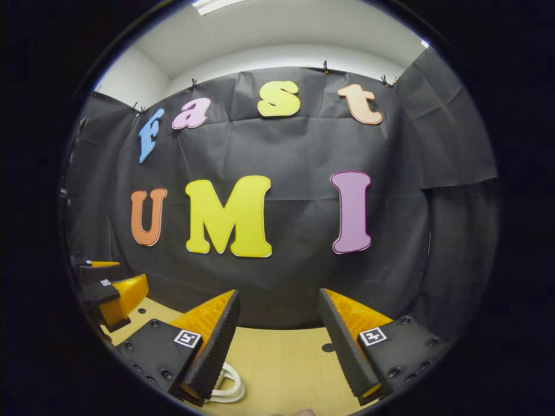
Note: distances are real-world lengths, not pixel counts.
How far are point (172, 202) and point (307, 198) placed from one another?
580 mm

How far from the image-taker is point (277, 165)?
25.85 inches

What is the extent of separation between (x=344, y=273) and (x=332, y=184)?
377 millimetres

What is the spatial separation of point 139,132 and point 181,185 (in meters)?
0.651

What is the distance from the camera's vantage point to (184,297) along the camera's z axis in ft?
2.105

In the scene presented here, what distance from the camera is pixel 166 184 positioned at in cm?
73.2

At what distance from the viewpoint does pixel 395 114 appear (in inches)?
25.76

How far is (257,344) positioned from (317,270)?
16.18 inches

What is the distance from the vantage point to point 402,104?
2.180ft

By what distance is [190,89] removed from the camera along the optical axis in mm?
792

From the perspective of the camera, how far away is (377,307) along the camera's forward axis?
1.984 feet

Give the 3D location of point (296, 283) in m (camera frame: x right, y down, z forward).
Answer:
(0.068, 0.313, 0.610)

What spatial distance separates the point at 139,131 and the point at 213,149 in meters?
0.715

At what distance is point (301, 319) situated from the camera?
0.614 metres

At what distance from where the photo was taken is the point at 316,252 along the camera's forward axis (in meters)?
0.605

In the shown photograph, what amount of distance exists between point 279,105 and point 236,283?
0.860 m

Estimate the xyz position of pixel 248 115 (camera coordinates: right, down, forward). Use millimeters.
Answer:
(-128, -459, 695)

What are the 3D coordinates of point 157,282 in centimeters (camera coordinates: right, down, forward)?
(-59.0, 40.6, 67.2)
